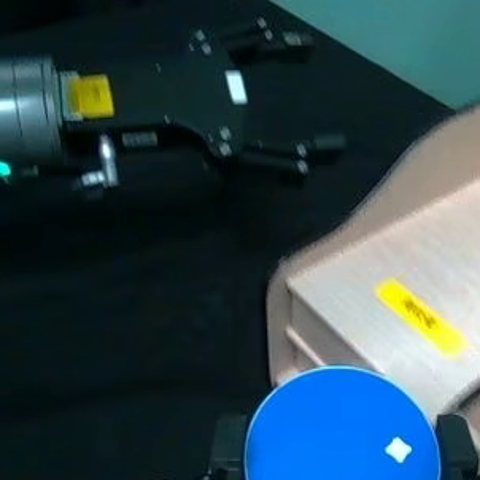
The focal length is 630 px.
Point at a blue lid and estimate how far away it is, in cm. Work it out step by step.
Pixel: (342, 455)
Edges: (245, 464), (439, 464)
Size in pixels = 439 - 245 = 194 px
Actual size ≈ 4.7 cm
Depth = focal length · actual size / size in pixels = 630 · 4.7 / 194 = 15.3 cm
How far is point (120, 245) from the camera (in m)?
0.45
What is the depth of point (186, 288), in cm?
41.8
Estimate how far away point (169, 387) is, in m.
0.36
